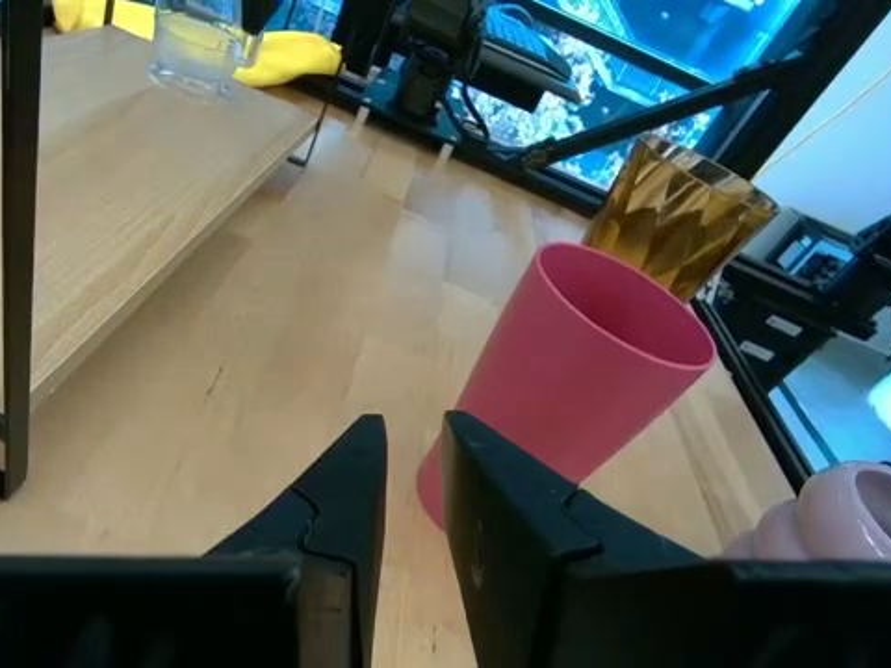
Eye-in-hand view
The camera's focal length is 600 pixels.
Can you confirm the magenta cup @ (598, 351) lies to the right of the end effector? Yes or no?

Yes.

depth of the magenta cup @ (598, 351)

~20.4cm.

